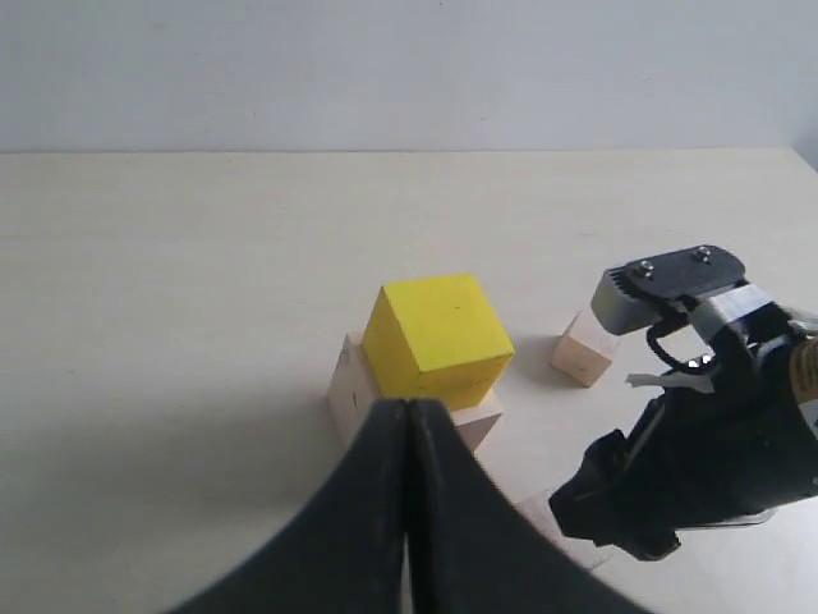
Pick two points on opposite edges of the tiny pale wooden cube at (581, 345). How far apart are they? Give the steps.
True span ≈ 4.3 cm
Edges: (563, 333), (609, 364)
Span in the image = sqrt((609 - 563)^2 + (364 - 333)^2) = 55 px
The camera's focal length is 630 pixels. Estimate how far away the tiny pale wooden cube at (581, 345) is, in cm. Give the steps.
Distance from the camera = focal length * true span / span in the image = 630 * 4.3 / 55 = 49.3 cm
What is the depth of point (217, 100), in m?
0.56
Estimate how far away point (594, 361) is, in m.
0.51
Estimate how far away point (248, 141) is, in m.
0.61
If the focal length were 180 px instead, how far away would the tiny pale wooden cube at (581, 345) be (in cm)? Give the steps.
Distance from the camera = focal length * true span / span in the image = 180 * 4.3 / 55 = 14.1 cm
